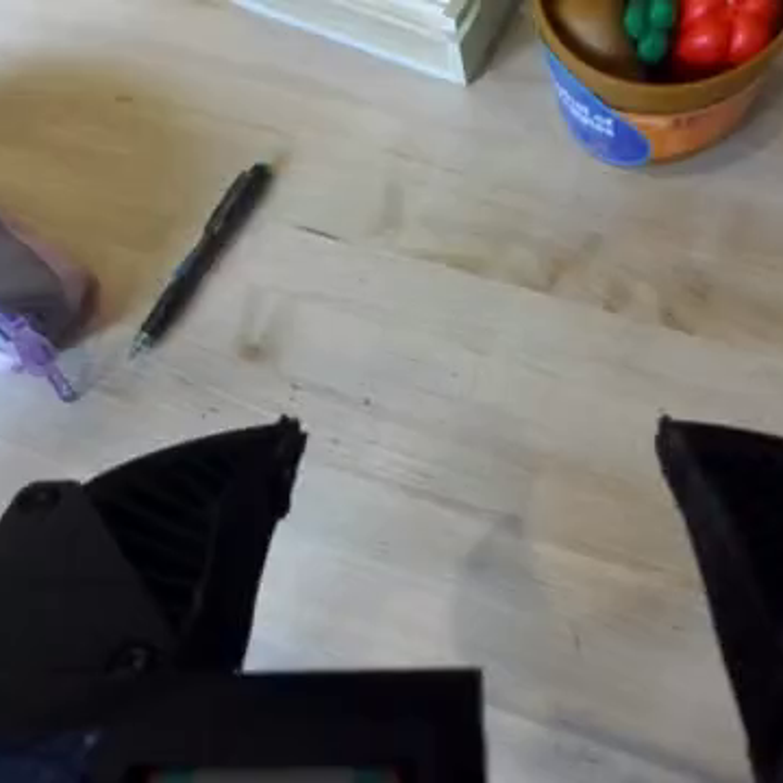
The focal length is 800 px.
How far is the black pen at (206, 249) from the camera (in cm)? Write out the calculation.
Real span ≈ 14.7 cm
Edges: (132, 358), (264, 164)
Span in pixels = √((264 − 132)² + (358 − 164)²) = 235 px
Depth = focal length × real span ÷ span in pixels = 800 × 14.7 ÷ 235 = 50.0 cm
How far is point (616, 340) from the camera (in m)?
0.46
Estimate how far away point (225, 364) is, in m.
0.48
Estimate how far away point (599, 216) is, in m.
0.48
